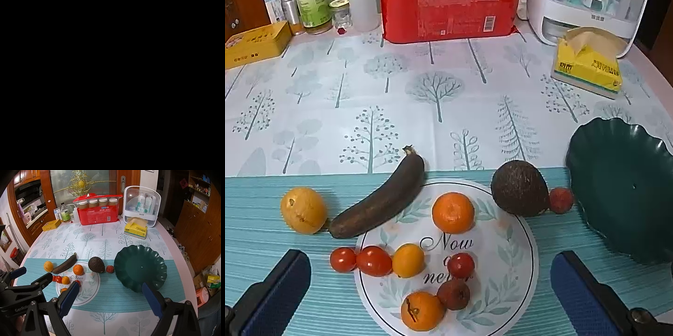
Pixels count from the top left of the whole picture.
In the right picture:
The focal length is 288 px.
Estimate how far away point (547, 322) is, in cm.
25.3
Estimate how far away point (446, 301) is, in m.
0.252
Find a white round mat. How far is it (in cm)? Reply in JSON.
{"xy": [504, 276], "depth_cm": 28.7}
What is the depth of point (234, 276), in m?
0.279
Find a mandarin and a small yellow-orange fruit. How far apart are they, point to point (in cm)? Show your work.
Mandarin: at (453, 213), depth ≈ 29.6 cm
Small yellow-orange fruit: at (408, 260), depth ≈ 27.3 cm
Gap across the image ≈ 6.4 cm
Depth gap = 29.6 - 27.3 = 2.3 cm
Distance = sqrt(gap across the image^2 + depth gap^2) = sqrt(6.4^2 + 2.3^2) = 6.8 cm
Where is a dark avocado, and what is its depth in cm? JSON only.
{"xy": [520, 187], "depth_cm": 29.5}
